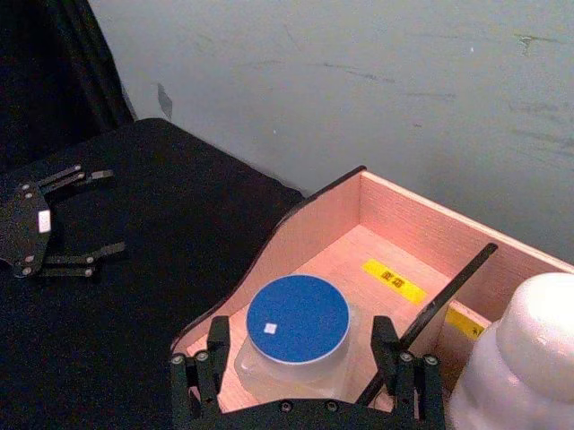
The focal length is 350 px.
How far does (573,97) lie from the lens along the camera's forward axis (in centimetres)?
21.6

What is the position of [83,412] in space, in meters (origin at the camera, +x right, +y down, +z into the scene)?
(-0.169, 0.166, 0.294)

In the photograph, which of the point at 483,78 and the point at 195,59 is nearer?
the point at 483,78

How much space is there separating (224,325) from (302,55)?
30.5 centimetres

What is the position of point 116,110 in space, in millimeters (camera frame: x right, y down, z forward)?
(-406, -252, 844)

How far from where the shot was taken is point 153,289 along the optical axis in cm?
38.8

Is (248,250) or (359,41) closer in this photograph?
(359,41)

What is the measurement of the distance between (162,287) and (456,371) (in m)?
0.298

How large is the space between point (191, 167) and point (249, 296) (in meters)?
0.377

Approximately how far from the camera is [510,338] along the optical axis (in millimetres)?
118

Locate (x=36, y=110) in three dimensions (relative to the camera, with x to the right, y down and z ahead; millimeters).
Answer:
(-540, -228, 760)

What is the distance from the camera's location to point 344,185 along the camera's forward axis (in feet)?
0.880

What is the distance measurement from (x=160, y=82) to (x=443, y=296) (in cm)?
65.2

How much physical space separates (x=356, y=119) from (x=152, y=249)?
28.7 centimetres

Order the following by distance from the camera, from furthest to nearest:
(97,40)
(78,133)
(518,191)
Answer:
(78,133) > (97,40) > (518,191)

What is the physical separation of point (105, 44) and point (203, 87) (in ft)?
1.241

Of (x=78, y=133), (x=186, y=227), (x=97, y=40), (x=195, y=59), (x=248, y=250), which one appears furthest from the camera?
(x=78, y=133)

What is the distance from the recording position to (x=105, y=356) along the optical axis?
1.088 feet

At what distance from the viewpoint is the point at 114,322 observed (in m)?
0.360

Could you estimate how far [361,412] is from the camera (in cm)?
10.1

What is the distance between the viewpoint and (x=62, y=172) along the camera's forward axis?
12.01 inches

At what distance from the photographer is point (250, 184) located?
52.1 centimetres

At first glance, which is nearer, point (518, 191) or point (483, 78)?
point (483, 78)
